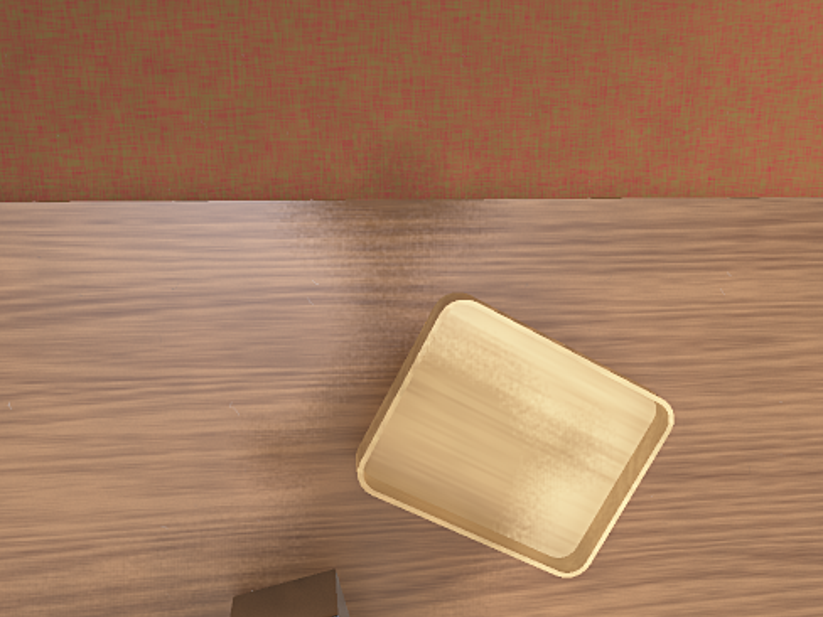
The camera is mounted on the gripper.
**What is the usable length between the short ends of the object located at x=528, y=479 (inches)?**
3.7

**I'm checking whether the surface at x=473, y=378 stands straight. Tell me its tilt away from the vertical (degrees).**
90

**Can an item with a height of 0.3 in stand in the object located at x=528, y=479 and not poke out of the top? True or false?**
true

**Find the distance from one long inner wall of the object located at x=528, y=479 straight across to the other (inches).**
2.9

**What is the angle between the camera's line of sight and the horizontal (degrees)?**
77

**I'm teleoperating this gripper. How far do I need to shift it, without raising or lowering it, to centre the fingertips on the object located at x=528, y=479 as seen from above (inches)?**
2.2

